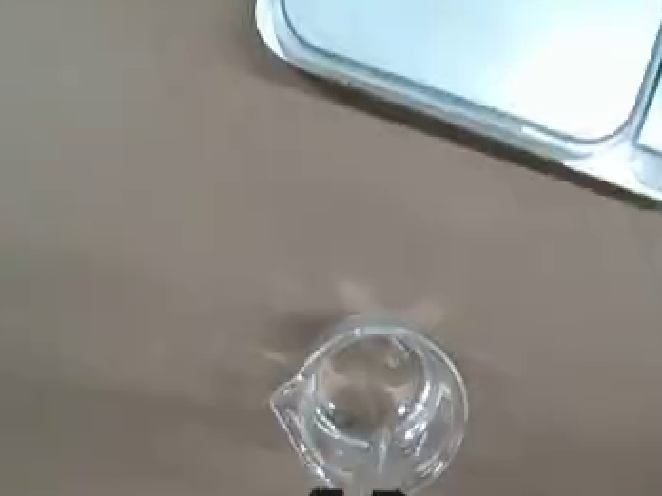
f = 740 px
Question: What's the z-distance of the spot at pixel x=202, y=485 from the camera?
Answer: The spot at pixel x=202, y=485 sits about 31.1 centimeters away.

Question: From the camera, how far is the spot at pixel x=539, y=19?
Answer: Its depth is about 27.3 centimeters.

Question: Give an estimate of the distance between the spot at pixel x=501, y=171 and the spot at pixel x=233, y=143.
Answer: Roughly 11.2 centimeters in a straight line.

Question: What is the direct line distance between the spot at pixel x=446, y=333 and the spot at pixel x=202, y=485?
Answer: They're about 12.1 centimeters apart.

